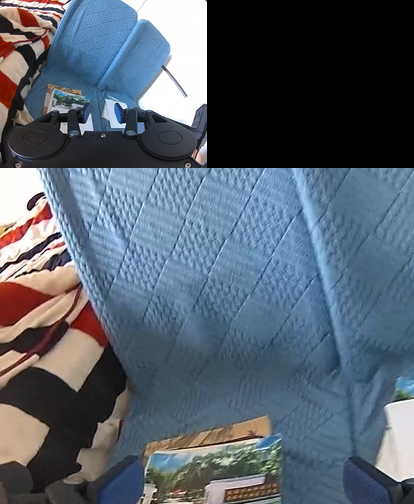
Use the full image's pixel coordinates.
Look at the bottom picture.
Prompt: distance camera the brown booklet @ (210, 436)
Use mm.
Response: The brown booklet @ (210, 436) sits about 495 mm away.

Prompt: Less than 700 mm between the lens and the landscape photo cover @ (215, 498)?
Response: yes

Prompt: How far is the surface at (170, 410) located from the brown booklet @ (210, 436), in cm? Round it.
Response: Straight line: 14 cm.

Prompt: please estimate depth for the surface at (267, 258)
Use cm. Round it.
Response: The depth is 49 cm.

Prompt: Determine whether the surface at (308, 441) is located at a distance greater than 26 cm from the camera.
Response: yes

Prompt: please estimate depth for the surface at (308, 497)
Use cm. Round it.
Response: Looks like 38 cm.

